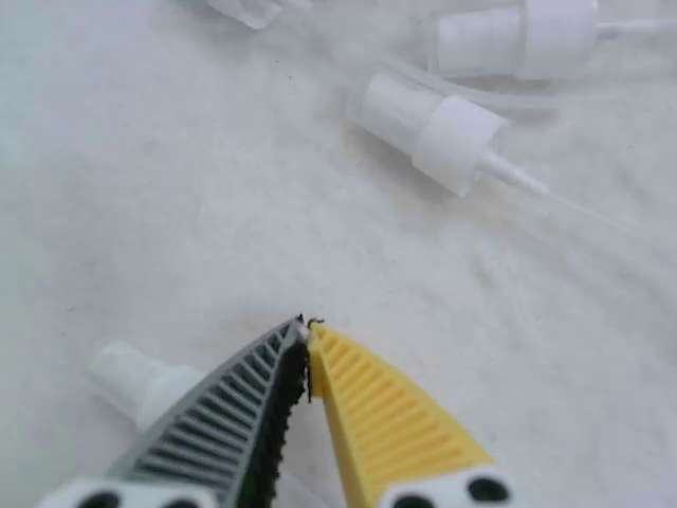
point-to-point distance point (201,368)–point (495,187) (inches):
4.3
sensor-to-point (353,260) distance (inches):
5.9
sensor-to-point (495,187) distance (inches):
5.7
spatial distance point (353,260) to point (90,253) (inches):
3.5
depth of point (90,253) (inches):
6.3
